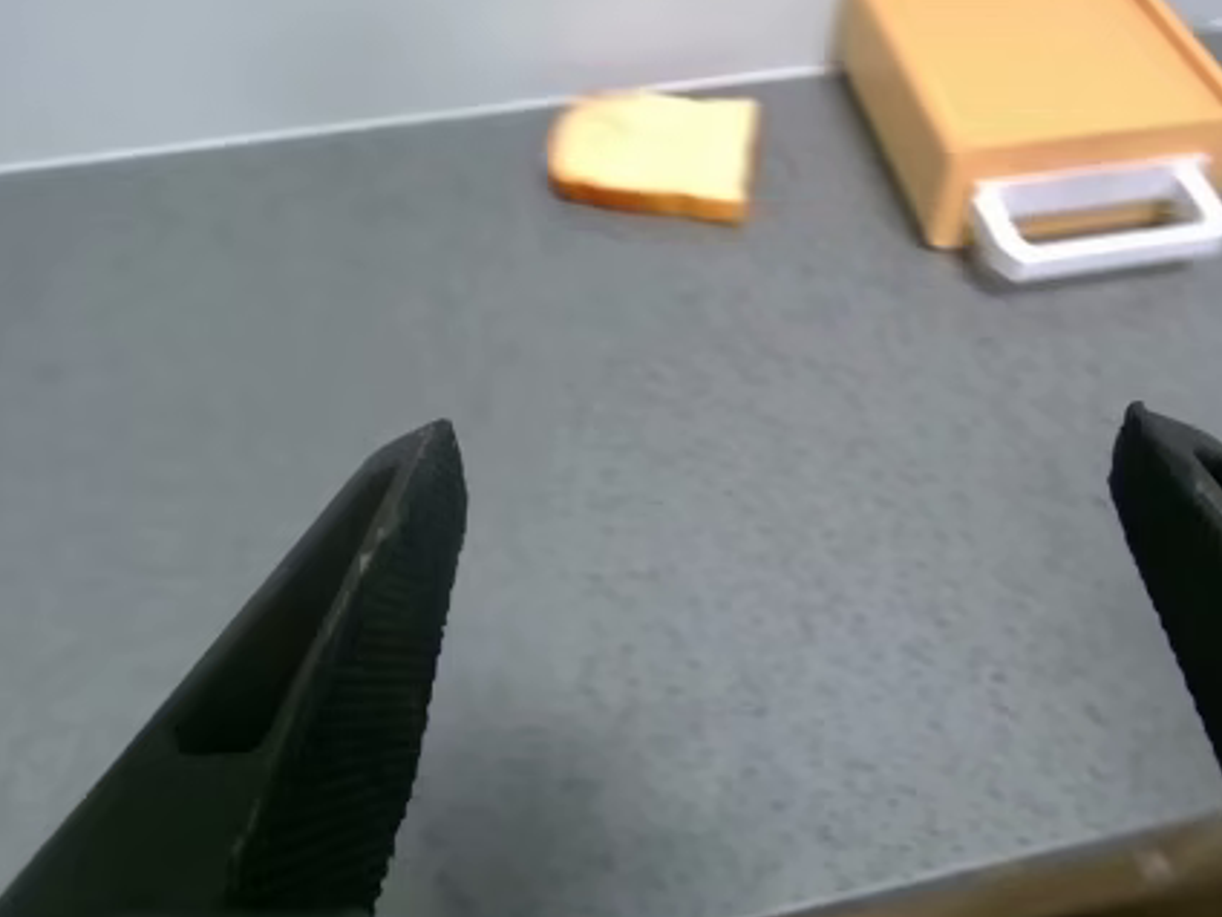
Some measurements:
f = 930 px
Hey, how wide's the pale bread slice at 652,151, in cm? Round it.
The real-world width of the pale bread slice at 652,151 is close to 13 centimeters.
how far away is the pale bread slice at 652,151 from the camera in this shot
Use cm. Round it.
From the viewpoint of this photo, the pale bread slice at 652,151 is 60 centimeters away.
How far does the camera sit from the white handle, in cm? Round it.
The estimated depth of the white handle from the camera is 57 centimeters.
